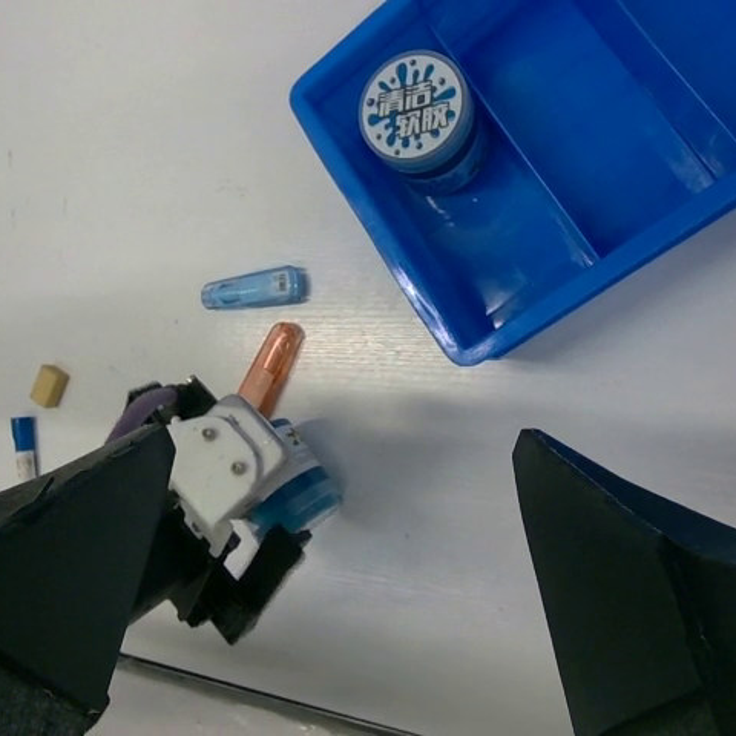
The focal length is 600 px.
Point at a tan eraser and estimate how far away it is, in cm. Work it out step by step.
Pixel: (48, 385)
Opposite edges: (40, 405), (59, 366)
Size in pixels = sqrt((59 - 40)**2 + (405 - 366)**2) = 43 px
Real size ~ 3.9 cm
Depth = focal length * real size / size in pixels = 600 * 3.9 / 43 = 54.4 cm
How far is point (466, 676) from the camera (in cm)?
39.7
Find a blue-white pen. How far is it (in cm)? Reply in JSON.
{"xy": [22, 445], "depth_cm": 53.5}
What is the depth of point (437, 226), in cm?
40.3
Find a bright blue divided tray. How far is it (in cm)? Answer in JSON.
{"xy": [580, 138], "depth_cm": 37.0}
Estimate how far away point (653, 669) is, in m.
0.078
